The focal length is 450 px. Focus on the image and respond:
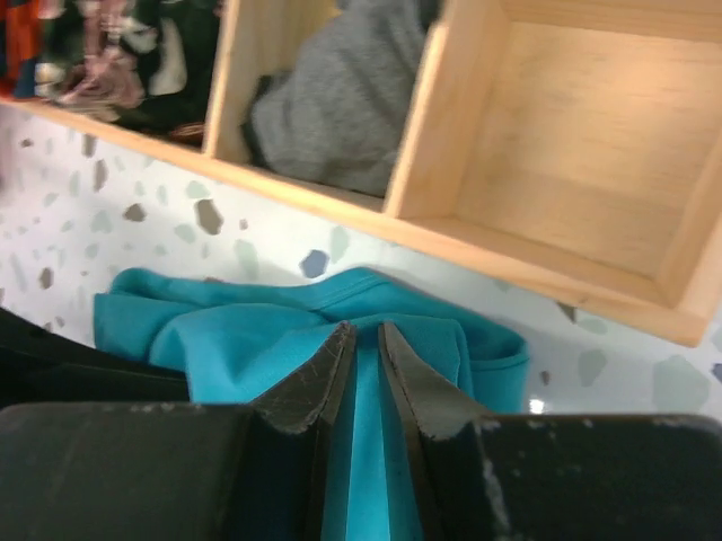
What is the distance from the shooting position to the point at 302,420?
6.8 centimetres

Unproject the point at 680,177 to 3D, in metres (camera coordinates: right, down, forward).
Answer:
(0.095, -0.031, 0.134)

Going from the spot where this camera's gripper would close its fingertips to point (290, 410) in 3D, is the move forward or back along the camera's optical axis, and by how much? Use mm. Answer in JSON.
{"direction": "back", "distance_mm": 74}

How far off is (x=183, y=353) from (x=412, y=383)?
0.161m

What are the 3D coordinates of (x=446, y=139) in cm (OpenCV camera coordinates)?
(2.4, -4.3, 13.8)

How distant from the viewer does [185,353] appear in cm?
19.8

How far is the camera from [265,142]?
156mm

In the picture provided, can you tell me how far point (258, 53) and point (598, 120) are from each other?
11.8 centimetres

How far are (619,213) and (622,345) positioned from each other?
45 mm

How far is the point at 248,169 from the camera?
0.492 feet

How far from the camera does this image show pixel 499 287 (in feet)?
0.547

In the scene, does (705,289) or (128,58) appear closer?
(705,289)

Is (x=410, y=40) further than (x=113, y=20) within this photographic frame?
No

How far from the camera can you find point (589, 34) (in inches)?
5.52

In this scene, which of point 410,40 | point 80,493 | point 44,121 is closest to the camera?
point 80,493

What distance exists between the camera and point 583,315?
0.506ft

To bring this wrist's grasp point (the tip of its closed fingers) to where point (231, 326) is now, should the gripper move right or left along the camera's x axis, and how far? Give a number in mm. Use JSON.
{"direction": "left", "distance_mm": 60}

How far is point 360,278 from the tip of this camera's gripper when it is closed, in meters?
0.043

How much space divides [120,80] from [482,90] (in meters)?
0.120

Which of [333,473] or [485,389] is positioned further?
[485,389]

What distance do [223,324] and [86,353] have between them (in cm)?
7.0

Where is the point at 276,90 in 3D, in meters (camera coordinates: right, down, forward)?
(-0.033, -0.065, 0.154)

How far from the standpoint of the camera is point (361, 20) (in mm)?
124

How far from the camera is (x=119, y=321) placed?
9.15 inches

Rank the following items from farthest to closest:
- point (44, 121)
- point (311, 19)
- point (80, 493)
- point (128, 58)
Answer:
point (44, 121)
point (311, 19)
point (128, 58)
point (80, 493)

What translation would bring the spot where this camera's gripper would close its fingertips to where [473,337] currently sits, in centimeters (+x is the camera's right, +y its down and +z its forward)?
(4.0, 0.5, 1.9)
